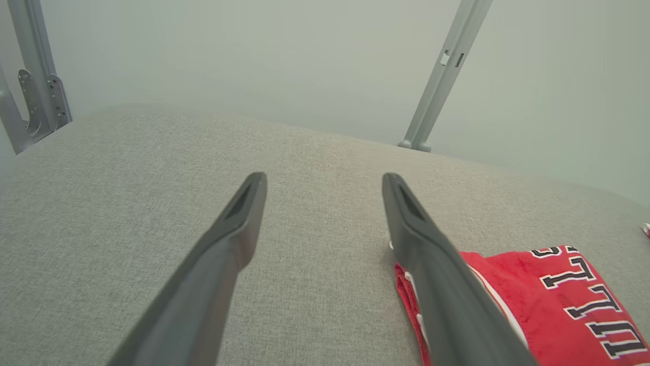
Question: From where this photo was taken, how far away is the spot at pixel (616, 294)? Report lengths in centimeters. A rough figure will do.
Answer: About 32 cm.

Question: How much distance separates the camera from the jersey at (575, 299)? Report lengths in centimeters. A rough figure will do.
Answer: 26 cm, roughly.

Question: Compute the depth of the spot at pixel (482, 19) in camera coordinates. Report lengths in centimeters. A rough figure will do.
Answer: It's roughly 58 cm from the lens.

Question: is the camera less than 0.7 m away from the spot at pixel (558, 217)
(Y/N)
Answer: Y

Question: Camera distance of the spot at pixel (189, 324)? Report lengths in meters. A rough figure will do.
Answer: Maybe 0.06 m.

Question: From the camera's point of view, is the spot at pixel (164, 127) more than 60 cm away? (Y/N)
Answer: N

